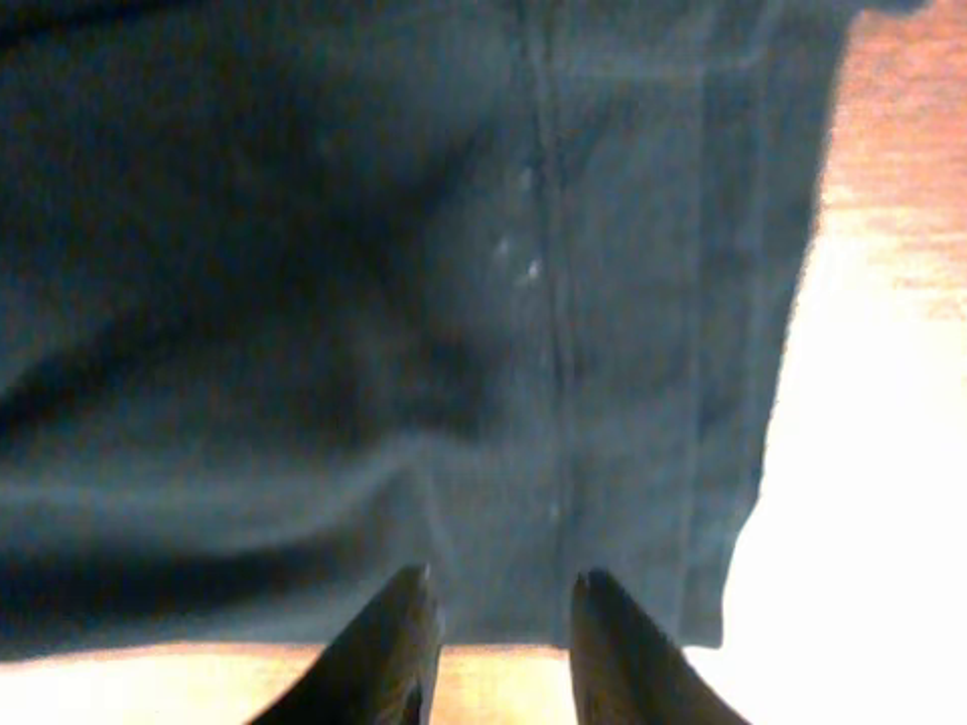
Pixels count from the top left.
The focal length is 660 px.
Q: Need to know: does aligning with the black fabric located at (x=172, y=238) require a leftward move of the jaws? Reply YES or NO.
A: YES
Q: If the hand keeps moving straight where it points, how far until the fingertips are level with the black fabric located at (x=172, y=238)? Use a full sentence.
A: The approach-axis offset between the TCP and the black fabric located at (x=172, y=238) is 32mm.
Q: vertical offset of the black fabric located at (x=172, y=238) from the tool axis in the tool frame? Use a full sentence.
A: In the end effector frame, the vertical misalignment between the approach axis and the black fabric located at (x=172, y=238) is 45mm up.
